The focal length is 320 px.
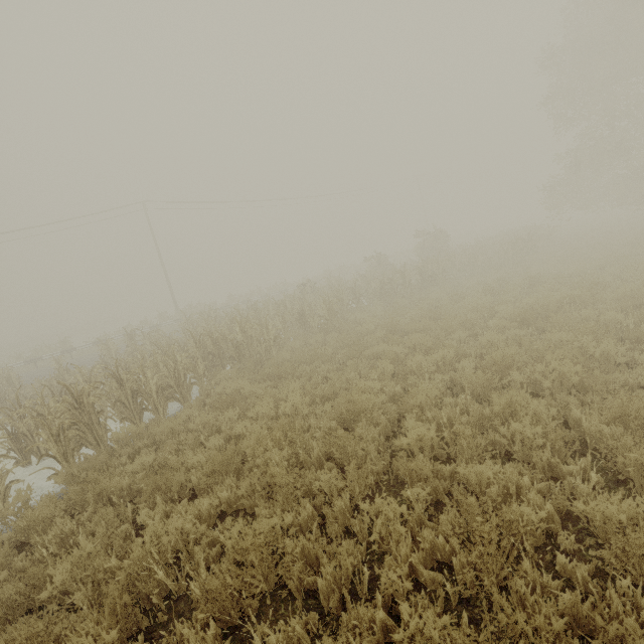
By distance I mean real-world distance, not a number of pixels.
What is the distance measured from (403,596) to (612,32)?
107ft

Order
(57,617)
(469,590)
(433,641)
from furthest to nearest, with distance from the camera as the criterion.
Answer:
(57,617) > (469,590) > (433,641)

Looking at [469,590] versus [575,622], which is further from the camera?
[469,590]

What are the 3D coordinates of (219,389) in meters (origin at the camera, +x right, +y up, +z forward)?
(-2.75, -1.83, 8.66)

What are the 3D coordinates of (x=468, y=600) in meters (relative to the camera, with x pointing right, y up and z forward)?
(1.30, -2.47, 2.86)

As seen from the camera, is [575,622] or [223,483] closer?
[575,622]

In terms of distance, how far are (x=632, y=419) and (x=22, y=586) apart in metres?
7.55

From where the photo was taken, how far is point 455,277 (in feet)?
63.1

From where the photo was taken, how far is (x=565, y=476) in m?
3.81

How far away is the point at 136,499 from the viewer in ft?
16.6

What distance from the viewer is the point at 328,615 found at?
300 cm

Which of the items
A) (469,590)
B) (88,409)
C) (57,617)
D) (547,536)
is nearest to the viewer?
(469,590)

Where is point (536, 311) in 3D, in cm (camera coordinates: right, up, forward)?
(614, 30, 920)

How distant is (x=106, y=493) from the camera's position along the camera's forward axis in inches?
208

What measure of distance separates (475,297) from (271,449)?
10.8m

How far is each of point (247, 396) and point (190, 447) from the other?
1.93 meters

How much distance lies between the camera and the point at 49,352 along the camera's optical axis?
24312 millimetres

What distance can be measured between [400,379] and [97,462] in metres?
6.32

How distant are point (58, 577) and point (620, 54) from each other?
32.5 meters

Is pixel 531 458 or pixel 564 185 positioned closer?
pixel 531 458

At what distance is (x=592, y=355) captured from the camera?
631cm

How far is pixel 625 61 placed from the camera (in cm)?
1902

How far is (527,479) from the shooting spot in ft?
11.6
